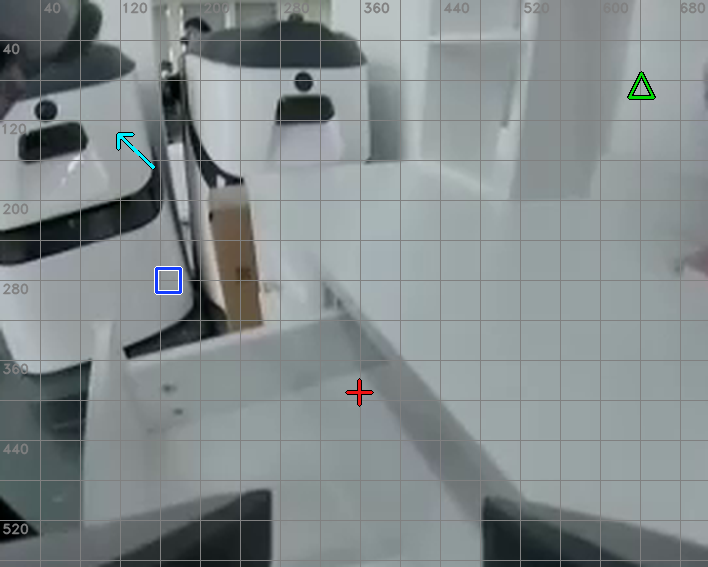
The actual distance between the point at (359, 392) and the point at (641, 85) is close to seventy centimetres.
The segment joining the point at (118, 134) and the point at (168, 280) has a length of forty-five centimetres.
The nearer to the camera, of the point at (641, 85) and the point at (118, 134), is the point at (641, 85).
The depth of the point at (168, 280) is one hundred seventeen centimetres.
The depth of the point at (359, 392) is forty-three centimetres.
